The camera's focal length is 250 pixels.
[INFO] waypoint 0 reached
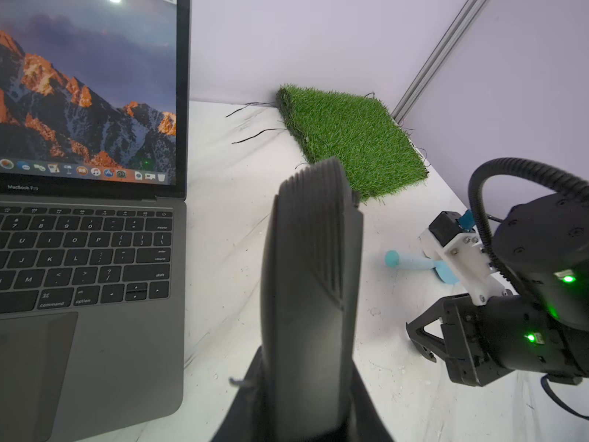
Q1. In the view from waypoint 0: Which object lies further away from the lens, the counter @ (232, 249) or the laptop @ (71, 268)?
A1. counter

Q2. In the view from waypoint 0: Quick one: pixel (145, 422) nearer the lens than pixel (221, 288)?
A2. yes

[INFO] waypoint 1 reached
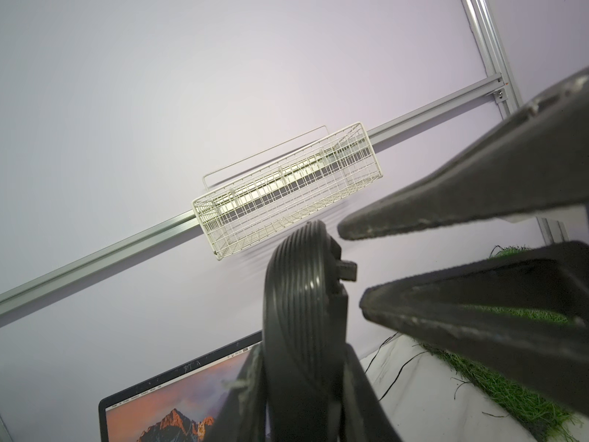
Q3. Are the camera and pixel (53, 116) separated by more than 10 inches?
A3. yes

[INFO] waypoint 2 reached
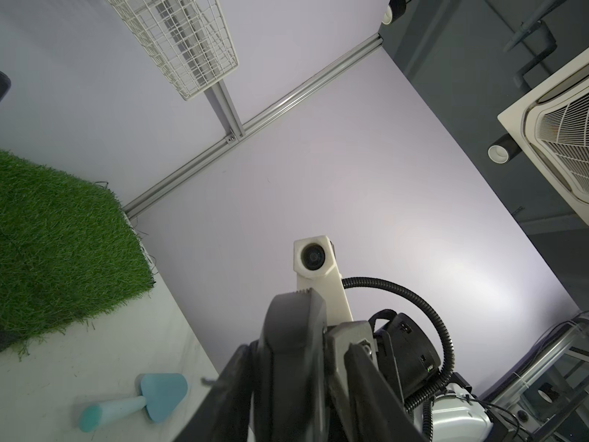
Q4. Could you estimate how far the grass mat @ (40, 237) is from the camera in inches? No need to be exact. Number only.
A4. 15

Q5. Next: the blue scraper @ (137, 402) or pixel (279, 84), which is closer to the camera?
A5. blue scraper @ (137, 402)

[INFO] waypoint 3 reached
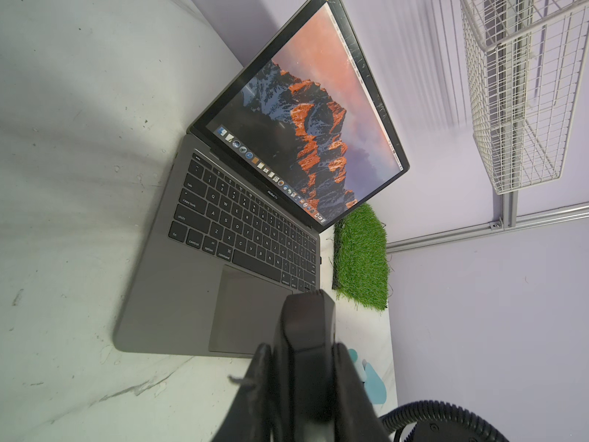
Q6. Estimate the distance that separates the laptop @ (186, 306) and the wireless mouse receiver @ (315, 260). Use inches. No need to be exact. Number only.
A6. 10

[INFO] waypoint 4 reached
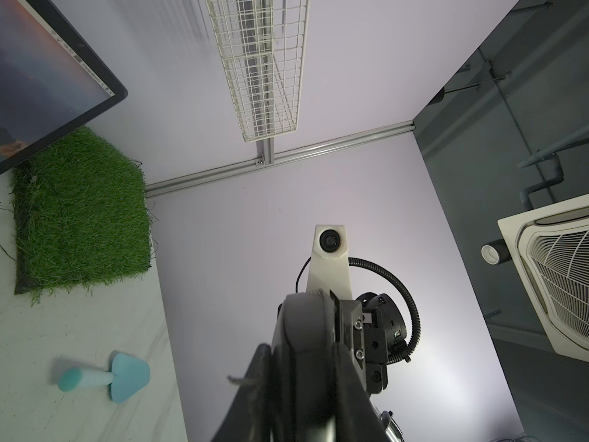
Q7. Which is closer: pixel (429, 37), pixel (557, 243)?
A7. pixel (429, 37)

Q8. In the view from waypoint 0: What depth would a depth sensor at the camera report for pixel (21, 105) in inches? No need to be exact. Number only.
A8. 9

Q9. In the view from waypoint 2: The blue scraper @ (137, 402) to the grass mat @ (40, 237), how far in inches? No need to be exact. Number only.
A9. 11

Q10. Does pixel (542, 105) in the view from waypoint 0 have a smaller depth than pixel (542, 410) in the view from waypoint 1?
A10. no

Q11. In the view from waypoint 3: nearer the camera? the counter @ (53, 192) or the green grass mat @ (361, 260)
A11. counter

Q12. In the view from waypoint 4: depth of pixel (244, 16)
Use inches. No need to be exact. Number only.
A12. 14

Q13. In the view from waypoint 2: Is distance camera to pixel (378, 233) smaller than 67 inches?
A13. yes

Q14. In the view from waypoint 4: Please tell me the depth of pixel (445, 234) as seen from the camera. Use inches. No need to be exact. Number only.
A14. 33

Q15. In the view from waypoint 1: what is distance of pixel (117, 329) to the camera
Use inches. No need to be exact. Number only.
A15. 19

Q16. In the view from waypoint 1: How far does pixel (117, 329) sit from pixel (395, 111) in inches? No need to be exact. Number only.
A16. 28

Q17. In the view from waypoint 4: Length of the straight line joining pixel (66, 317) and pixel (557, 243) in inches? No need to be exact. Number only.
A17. 90

